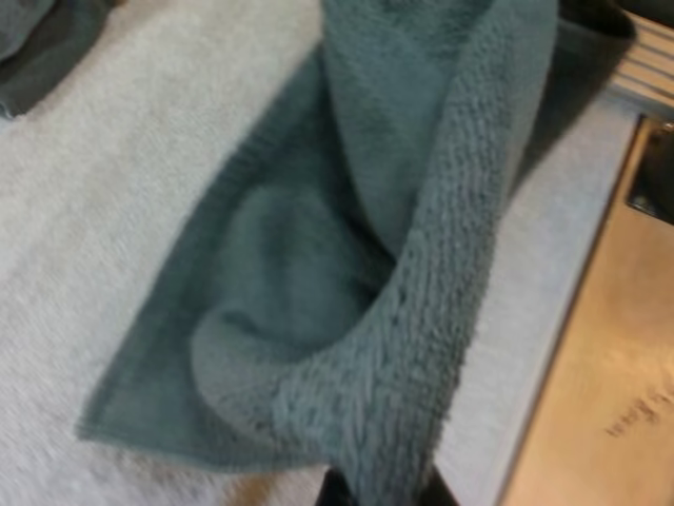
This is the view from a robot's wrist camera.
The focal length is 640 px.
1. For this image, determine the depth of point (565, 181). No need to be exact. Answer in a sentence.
The camera is 486 mm from point (565, 181).
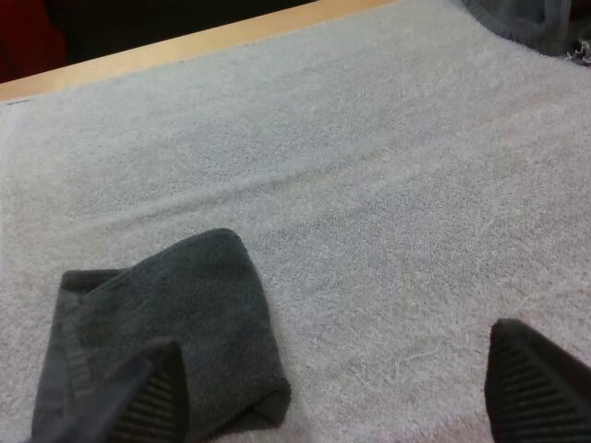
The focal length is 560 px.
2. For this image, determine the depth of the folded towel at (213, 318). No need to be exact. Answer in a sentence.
The camera is 322 mm from the folded towel at (213, 318).
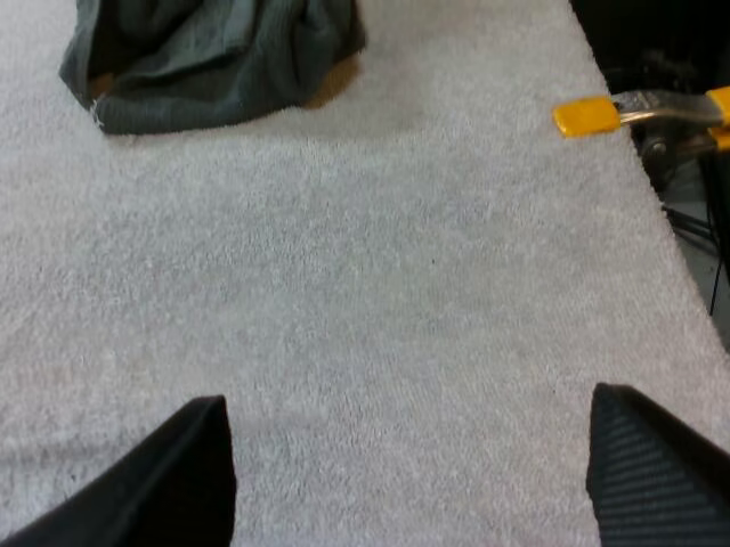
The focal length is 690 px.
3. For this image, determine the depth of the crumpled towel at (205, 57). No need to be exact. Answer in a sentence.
The camera is 412 mm from the crumpled towel at (205, 57).
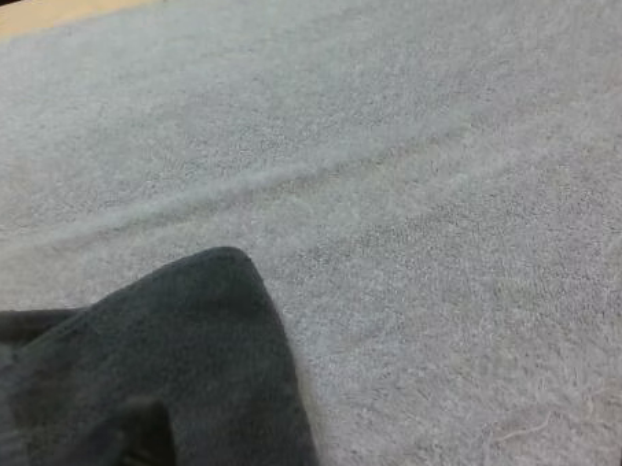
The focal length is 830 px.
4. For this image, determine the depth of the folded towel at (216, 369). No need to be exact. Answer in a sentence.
The camera is 329 mm from the folded towel at (216, 369).
